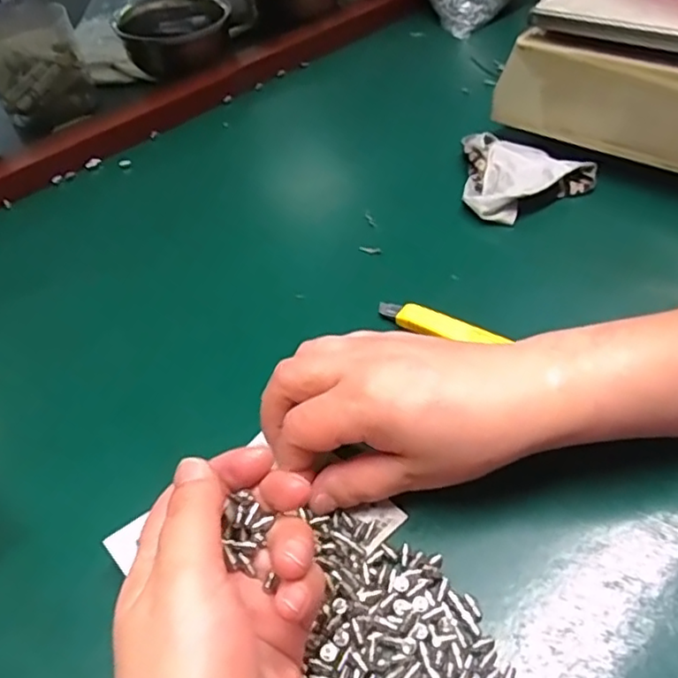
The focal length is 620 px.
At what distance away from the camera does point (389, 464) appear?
0.915 ft

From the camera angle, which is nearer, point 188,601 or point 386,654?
point 188,601

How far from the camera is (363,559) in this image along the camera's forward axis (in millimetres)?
278

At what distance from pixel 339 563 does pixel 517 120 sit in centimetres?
37.2

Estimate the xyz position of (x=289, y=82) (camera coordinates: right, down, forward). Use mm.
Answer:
(-54, -280, 663)

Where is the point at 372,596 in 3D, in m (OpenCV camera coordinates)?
(0.014, 0.108, 0.264)

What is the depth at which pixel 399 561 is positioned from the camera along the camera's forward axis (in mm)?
278

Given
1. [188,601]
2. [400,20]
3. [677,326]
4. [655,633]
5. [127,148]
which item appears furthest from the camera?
[400,20]

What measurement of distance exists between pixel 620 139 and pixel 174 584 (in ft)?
1.369

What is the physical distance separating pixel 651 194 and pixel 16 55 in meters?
0.627

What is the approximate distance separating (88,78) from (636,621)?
0.711 m

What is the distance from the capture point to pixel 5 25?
24.32 inches

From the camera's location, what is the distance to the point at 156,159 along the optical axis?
1.902 ft

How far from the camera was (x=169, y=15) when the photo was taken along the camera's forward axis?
68.8 centimetres

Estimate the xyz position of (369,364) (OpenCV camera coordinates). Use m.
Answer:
(0.013, 0.011, 0.278)

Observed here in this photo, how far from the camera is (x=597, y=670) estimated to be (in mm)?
243

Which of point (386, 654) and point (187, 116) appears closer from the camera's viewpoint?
point (386, 654)

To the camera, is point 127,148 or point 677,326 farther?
point 127,148

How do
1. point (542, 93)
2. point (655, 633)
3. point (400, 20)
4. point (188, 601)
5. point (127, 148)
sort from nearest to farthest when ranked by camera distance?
1. point (188, 601)
2. point (655, 633)
3. point (542, 93)
4. point (127, 148)
5. point (400, 20)

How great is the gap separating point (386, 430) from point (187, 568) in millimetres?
100

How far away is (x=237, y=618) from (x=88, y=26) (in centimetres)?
83.7

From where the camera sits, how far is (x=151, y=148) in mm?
589

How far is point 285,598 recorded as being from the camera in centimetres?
21.4
